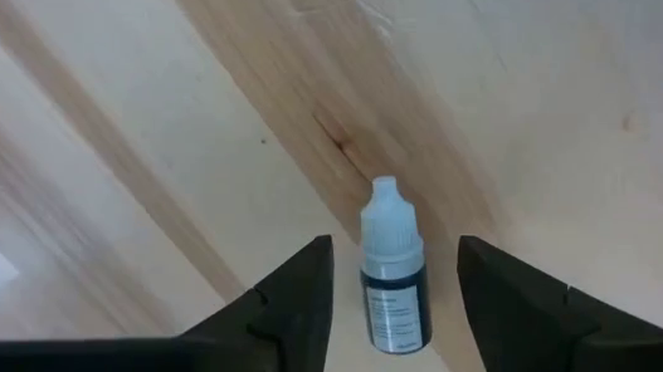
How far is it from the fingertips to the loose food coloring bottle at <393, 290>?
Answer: approximately 1.1 cm
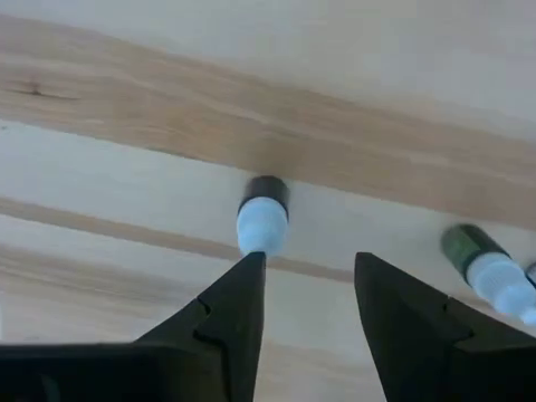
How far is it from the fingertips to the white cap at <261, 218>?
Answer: approximately 2.4 cm
